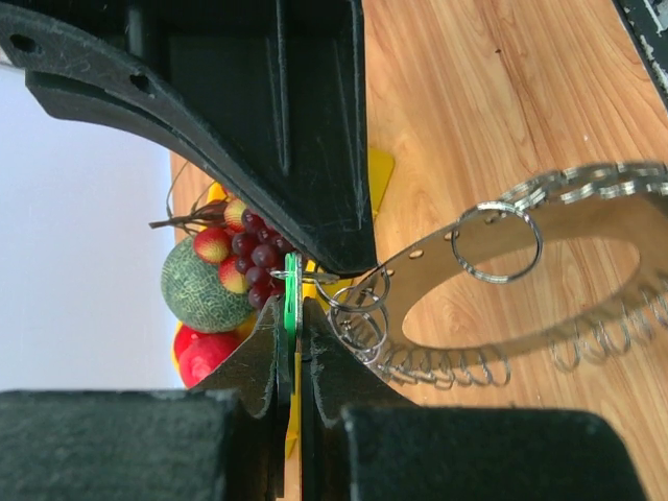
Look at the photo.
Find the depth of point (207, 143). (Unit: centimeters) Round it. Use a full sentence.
From where the picture was taken, point (207, 143) is about 13 cm away.
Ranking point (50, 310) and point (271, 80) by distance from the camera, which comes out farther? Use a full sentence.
In terms of distance to the camera, between point (50, 310) and point (271, 80) the larger belongs to point (50, 310).
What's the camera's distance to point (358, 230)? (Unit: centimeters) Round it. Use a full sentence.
Along the camera's viewing axis, point (358, 230) is 13 cm out.
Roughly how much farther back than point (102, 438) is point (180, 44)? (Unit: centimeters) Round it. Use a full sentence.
Behind point (102, 438), at a greater camera distance, sits point (180, 44), by 10 cm.
